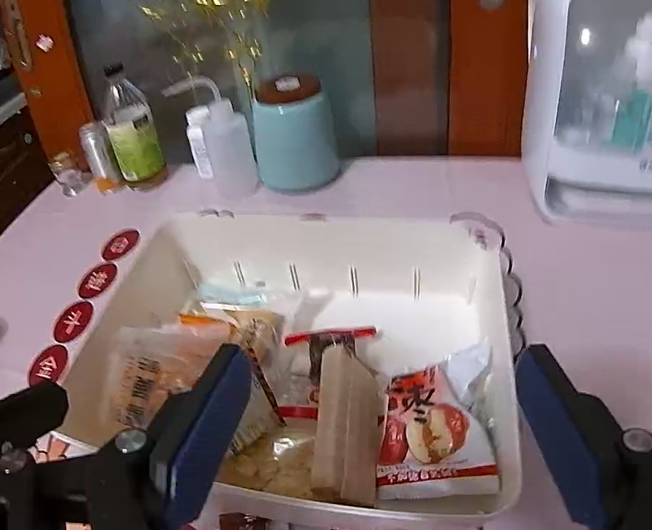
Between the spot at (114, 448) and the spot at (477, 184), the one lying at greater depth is the spot at (477, 184).
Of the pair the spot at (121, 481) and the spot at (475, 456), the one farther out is the spot at (475, 456).
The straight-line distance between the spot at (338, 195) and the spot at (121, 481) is 0.519 meters.
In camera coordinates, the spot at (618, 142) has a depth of 0.383 meters.
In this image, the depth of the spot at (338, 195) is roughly 0.571 meters.
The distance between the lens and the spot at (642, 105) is 0.363 meters.
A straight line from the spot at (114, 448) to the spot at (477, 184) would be 0.551 meters long.
